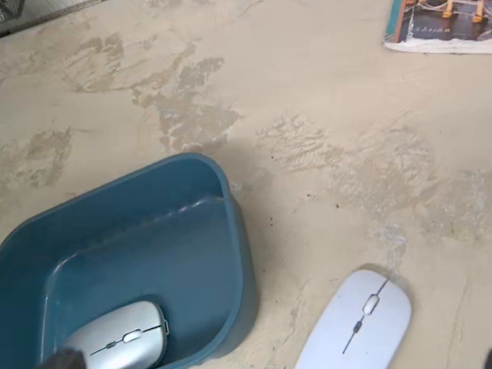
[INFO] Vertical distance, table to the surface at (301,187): 0 mm.
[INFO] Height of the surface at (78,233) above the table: 24 mm.
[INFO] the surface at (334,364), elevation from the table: 19 mm.
